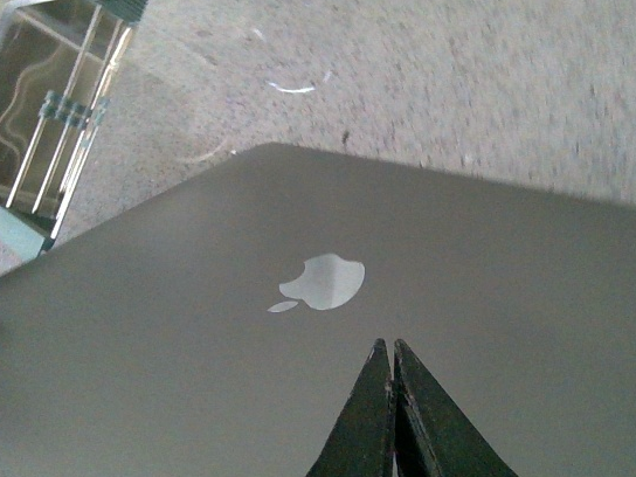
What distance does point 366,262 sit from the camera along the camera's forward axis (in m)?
0.196

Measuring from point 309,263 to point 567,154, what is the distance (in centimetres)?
13.5

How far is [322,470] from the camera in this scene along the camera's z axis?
63 millimetres

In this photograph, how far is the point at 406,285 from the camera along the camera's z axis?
0.180 m

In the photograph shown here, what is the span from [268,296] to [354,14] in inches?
8.56

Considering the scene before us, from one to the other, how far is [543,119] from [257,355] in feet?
0.591

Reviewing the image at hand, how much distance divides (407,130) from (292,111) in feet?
0.315

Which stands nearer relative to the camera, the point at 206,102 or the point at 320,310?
the point at 320,310

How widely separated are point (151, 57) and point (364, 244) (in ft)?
1.170

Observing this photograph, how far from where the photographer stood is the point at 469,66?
0.843 feet

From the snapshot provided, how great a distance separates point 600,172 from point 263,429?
185mm

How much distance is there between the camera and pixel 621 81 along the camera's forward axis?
8.31 inches

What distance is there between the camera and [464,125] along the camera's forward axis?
0.251 m

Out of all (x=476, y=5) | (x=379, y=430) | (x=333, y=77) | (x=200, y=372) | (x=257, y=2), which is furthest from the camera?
(x=257, y=2)

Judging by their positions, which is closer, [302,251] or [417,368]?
[417,368]

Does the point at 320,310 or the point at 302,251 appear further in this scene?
the point at 302,251

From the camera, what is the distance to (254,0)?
0.376 metres

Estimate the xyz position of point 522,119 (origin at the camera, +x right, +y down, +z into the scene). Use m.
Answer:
(0.105, -0.061, 0.235)

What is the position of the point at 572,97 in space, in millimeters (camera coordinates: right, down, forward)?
(125, -69, 223)

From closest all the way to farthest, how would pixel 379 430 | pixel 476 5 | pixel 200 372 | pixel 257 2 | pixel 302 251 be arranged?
pixel 379 430, pixel 200 372, pixel 302 251, pixel 476 5, pixel 257 2

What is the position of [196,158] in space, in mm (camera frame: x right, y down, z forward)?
(-98, -65, 382)

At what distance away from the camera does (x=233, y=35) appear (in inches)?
15.13

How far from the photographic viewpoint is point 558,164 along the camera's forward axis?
22.0cm
